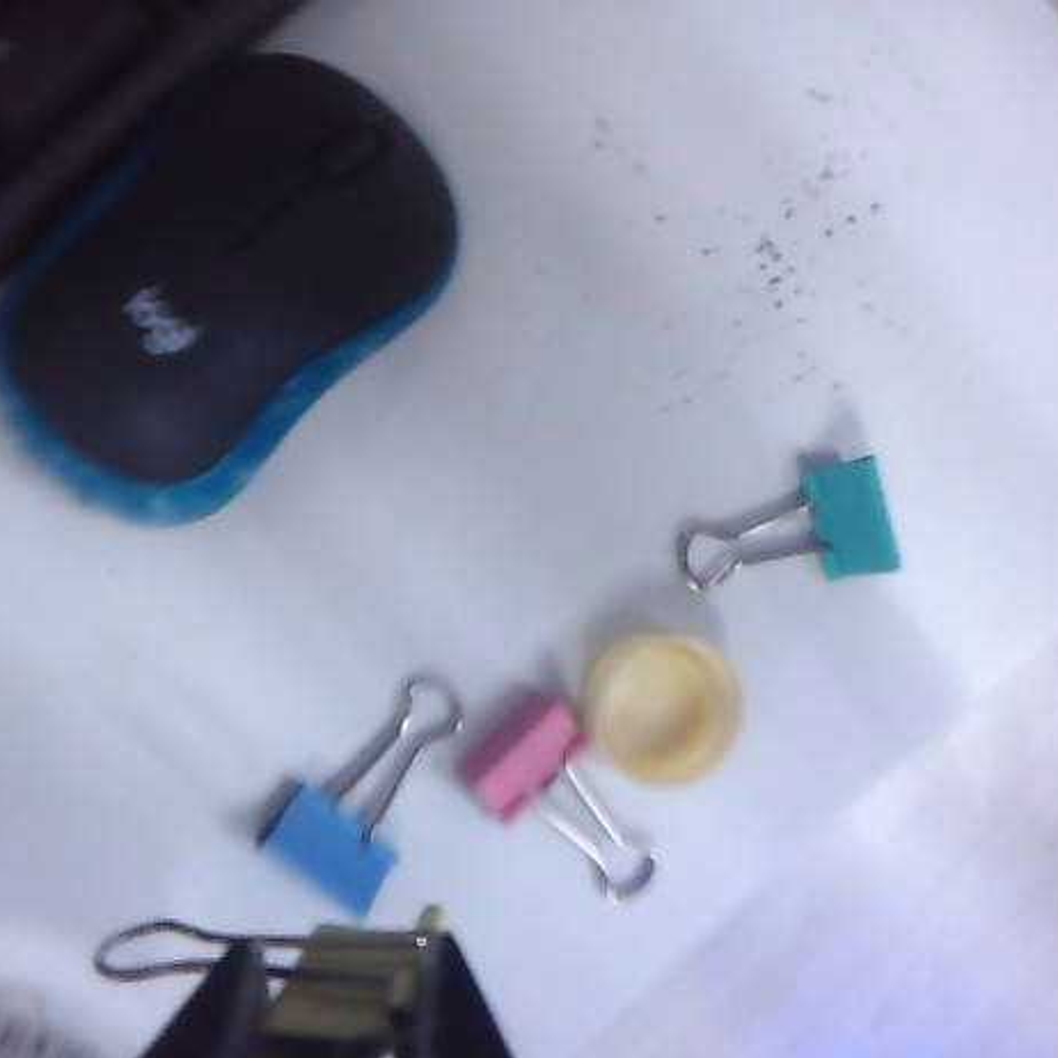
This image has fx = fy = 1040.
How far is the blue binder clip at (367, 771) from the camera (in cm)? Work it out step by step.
Actual size ~ 4.6 cm
Edges: (308, 879), (420, 677)
Apparent size = sqrt((420 - 308)**2 + (879 - 677)**2) = 231 px
Distance from the camera = focal length * actual size / apparent size = 1040 * 4.6 / 231 = 20.7 cm
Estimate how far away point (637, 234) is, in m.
0.232
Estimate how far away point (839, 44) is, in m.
0.242
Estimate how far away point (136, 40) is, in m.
0.192
